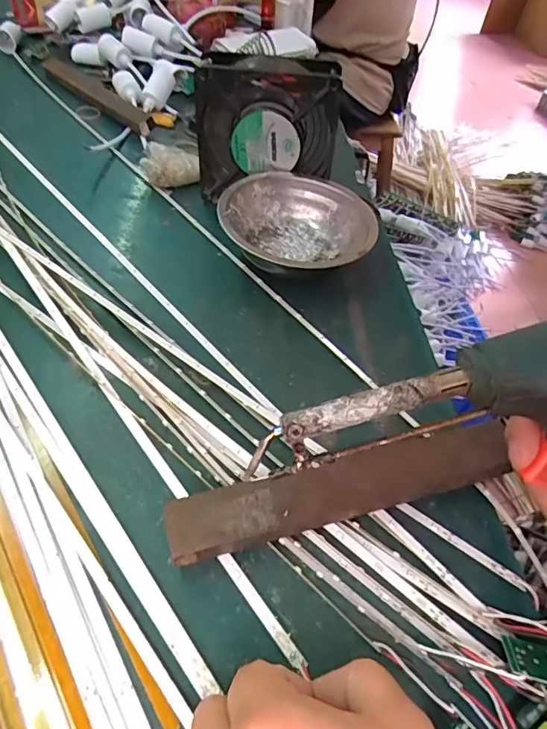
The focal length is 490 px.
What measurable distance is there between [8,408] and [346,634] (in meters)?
0.23

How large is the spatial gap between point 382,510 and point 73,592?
6.46 inches

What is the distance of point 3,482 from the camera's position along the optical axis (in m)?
0.27

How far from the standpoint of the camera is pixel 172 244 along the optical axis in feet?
1.42

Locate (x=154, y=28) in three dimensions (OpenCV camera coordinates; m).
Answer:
(-0.160, -0.452, 0.659)

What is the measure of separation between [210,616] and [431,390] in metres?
0.15

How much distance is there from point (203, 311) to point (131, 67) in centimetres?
45.6

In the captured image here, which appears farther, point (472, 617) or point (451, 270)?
point (451, 270)

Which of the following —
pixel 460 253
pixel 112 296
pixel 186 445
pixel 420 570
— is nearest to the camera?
pixel 420 570

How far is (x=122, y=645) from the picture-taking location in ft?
0.73

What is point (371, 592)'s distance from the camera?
0.25m

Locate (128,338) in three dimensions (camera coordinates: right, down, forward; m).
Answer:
(-0.104, -0.019, 0.351)

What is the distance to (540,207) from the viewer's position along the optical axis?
70.13 inches

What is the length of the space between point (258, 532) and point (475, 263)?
5.336 feet

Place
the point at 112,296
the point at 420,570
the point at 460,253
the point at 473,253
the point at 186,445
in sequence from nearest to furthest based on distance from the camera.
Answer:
the point at 420,570, the point at 186,445, the point at 112,296, the point at 460,253, the point at 473,253

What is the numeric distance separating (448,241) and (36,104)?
0.86 meters

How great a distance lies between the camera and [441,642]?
0.764ft

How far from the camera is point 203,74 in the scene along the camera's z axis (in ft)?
1.30

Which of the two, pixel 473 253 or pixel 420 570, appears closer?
pixel 420 570

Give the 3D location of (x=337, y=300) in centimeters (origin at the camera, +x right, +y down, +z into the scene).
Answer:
(5.1, -5.1, 39.1)

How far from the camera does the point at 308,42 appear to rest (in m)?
0.71

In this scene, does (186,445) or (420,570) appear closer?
(420,570)

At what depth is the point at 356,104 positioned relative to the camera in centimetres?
115.6
